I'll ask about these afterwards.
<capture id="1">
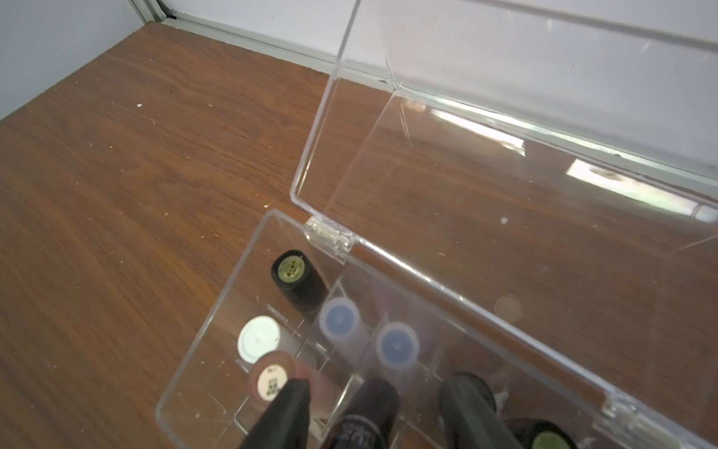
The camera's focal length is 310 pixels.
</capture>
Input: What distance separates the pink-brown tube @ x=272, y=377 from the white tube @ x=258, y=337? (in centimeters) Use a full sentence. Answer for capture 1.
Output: The pink-brown tube @ x=272, y=377 and the white tube @ x=258, y=337 sit about 3.5cm from each other.
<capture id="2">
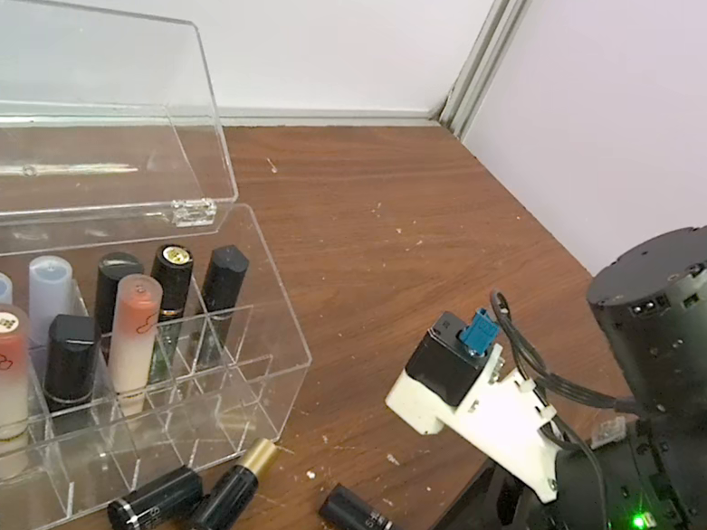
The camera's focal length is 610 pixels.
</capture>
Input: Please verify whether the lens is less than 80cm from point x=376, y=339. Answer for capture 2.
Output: yes
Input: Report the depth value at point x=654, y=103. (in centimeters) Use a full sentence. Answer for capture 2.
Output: In camera coordinates, point x=654, y=103 has a depth of 62.3cm.
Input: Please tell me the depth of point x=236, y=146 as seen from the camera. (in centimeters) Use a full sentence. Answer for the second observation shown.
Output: In camera coordinates, point x=236, y=146 has a depth of 59.5cm.
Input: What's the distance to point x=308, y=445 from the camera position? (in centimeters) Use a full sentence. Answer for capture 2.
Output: The camera depth at point x=308, y=445 is 38.3cm.
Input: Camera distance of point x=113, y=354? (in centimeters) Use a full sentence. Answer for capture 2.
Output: In camera coordinates, point x=113, y=354 has a depth of 32.8cm.
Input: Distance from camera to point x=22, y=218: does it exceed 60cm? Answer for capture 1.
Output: no
